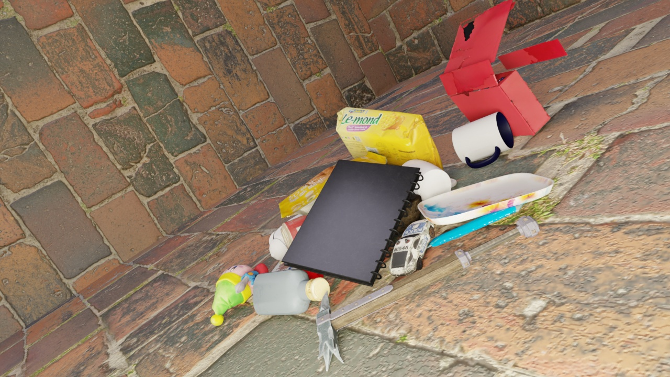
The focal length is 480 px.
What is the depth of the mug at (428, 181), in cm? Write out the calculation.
Endpoints: (412, 159), (429, 198)
Real size ≈ 8.2 cm
Size in pixels = √((429 − 412)² + (198 − 159)²) = 43 px
Distance = focal length × real size / size in pixels = 480 × 8.2 / 43 = 91.5 cm
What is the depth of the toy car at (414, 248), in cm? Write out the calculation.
Endpoints: (422, 219), (400, 276)
Real size ≈ 9.1 cm
Size in pixels = √((422 − 400)² + (276 − 219)²) = 61 px
Distance = focal length × real size / size in pixels = 480 × 9.1 / 61 = 71.6 cm
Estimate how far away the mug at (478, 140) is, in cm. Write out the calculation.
Endpoints: (455, 152), (511, 130)
Real size ≈ 12.2 cm
Size in pixels = √((511 − 455)² + (152 − 130)²) = 60 px
Distance = focal length × real size / size in pixels = 480 × 12.2 / 60 = 97.6 cm
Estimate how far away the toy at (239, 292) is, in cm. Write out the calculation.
Endpoints: (262, 263), (211, 323)
Real size ≈ 15.6 cm
Size in pixels = √((262 − 211)² + (323 − 263)²) = 79 px
Distance = focal length × real size / size in pixels = 480 × 15.6 / 79 = 94.8 cm
